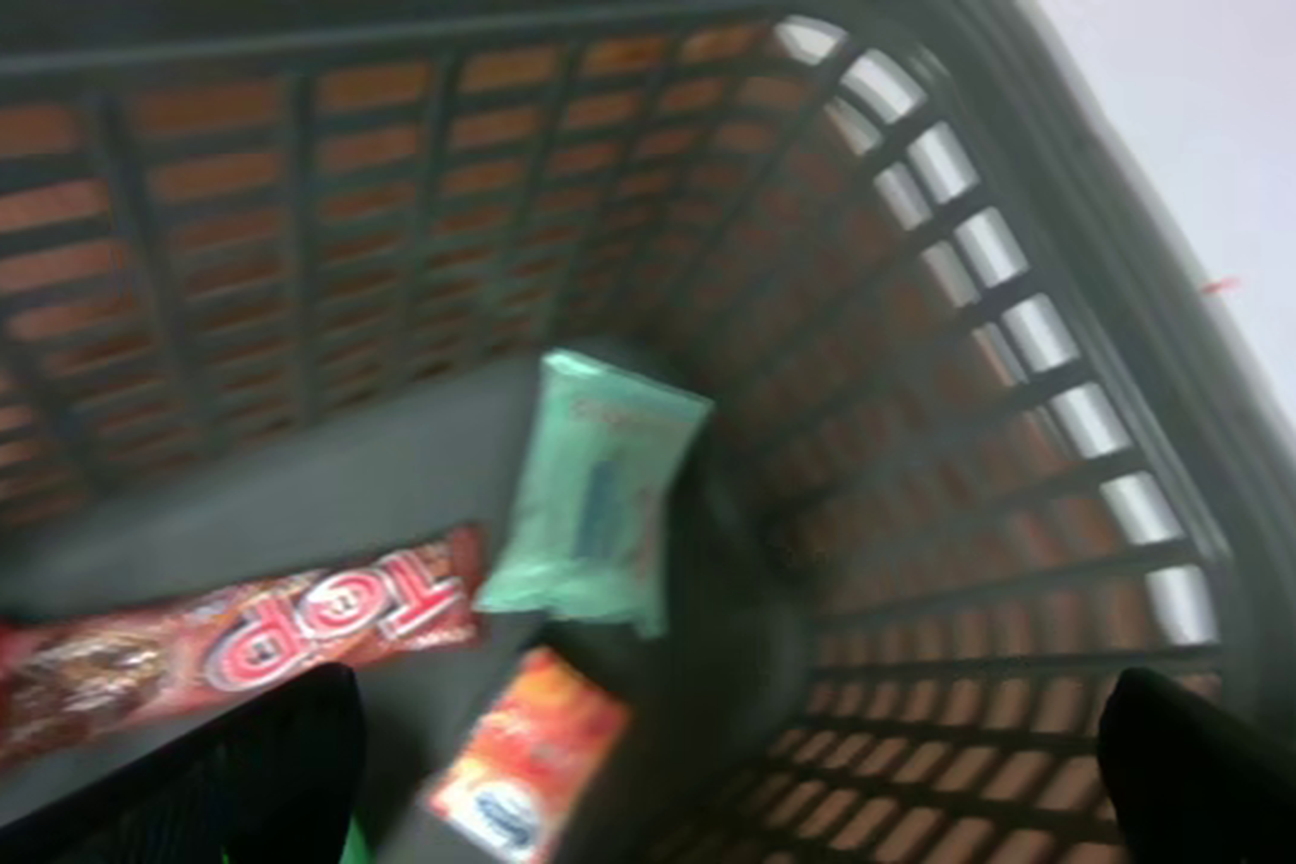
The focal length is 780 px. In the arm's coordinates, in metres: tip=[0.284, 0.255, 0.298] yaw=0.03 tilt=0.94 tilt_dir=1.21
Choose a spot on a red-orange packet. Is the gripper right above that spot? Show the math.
Red-orange packet: at (507, 793)
Spot straight below the gripper: (412, 735)
Offset right in the picture ≈ 0.034 m
Offset up in the picture ≈ -0.021 m
Picture right, in the arm's axes = (cos(yaw), sin(yaw)) = (cos(0.03), sin(0.03)) = (1.000, 0.030)
Picture up, in the arm's axes = (-sin(yaw), cos(yaw)) = (-0.030, 1.000)
Move = offset right * picture right + offset up * picture up = 0.034 * (1.000, 0.030) + (-0.021) * (-0.030, 1.000) = (0.035, -0.020) m
New position = tip + move = (0.284, 0.255) + (0.035, -0.020) = (0.319, 0.235) m
Length of the move = sqrt(0.035^2 + (-0.020)^2) = 0.040 m
Lined up (within 0.02 m)? 0.040 >= 0.02, so no
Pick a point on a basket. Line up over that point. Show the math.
Basket: at (308, 202)
Spot straight below the gripper: (412, 735)
Offset right in the picture ≈ -0.067 m
Offset up in the picture ≈ 0.127 m
Picture right, in the arm's axes = (cos(yaw), sin(yaw)) = (cos(0.03), sin(0.03)) = (1.000, 0.030)
Picture up, in the arm's axes = (-sin(yaw), cos(yaw)) = (-0.030, 1.000)
Move = offset right * picture right + offset up * picture up = -0.067 * (1.000, 0.030) + 0.127 * (-0.030, 1.000) = (-0.071, 0.125) m
New position = tip + move = (0.284, 0.255) + (-0.071, 0.125) = (0.213, 0.380) m
Length of the move = sqrt((-0.071)^2 + 0.125^2) = 0.144 m
Lined up before moving (within 0.02 m)? 0.144 >= 0.02, so no
